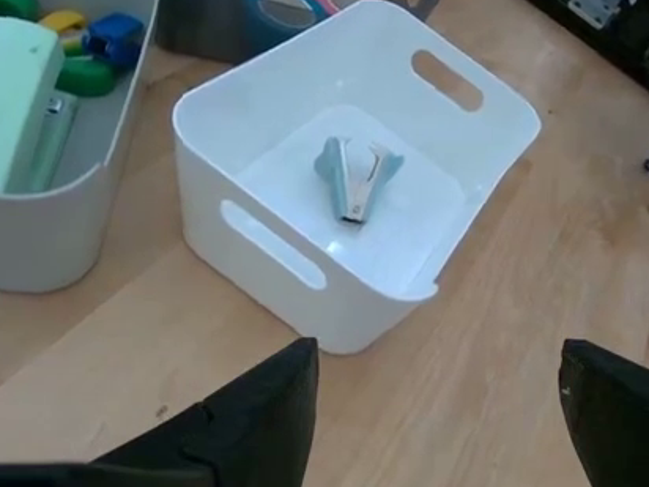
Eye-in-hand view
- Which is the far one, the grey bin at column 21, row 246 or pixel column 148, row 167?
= pixel column 148, row 167
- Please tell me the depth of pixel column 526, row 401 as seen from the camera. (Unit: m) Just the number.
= 0.287
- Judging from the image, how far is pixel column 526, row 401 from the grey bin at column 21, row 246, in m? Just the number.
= 0.264
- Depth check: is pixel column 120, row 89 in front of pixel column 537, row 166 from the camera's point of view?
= Yes.
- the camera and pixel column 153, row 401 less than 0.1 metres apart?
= No.
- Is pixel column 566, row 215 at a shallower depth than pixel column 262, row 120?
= No.
